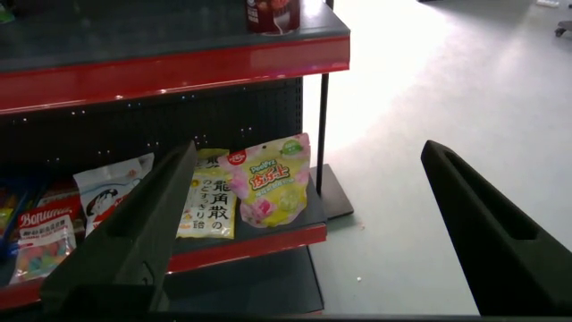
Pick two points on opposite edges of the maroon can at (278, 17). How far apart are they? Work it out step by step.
Physical size ≈ 6.1 cm
Endpoints: (247, 17), (299, 17)
Size in pixels = 299 − 247 = 52 px
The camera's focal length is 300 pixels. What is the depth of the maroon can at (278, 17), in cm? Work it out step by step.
Depth = focal length × physical size ÷ size in pixels = 300 × 6.1 ÷ 52 = 35.2 cm
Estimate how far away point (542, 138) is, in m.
1.722
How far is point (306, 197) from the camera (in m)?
0.669
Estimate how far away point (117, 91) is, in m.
0.318
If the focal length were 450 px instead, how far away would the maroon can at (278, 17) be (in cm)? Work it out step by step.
Depth = focal length × physical size ÷ size in pixels = 450 × 6.1 ÷ 52 = 52.8 cm
